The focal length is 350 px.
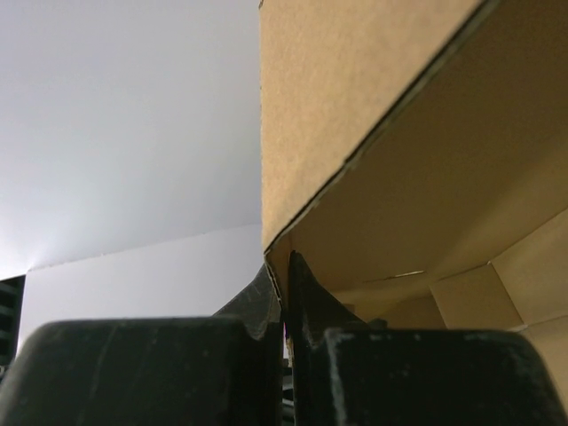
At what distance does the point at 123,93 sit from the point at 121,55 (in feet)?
0.230

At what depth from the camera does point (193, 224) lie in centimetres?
96.9

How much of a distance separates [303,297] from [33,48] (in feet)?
1.877

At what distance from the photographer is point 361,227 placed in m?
0.200

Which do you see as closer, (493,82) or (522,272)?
(493,82)

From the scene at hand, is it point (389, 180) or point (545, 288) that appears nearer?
point (389, 180)

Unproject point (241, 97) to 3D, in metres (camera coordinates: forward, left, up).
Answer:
(0.624, 0.088, 0.217)

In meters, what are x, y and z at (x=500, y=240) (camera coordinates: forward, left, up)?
(0.262, -0.159, -0.016)

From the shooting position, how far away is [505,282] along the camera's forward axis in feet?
0.955

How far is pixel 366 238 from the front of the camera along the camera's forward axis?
212 mm

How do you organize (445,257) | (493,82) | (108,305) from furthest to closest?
(108,305), (445,257), (493,82)

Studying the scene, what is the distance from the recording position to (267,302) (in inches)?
3.57

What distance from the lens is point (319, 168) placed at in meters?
0.072

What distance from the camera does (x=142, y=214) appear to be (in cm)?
87.1

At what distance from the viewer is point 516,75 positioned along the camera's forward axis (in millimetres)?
135

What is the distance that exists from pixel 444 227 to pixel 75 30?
521 millimetres

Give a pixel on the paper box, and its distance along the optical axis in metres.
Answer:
(355,89), 0.064 metres

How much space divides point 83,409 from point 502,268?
32.6 cm
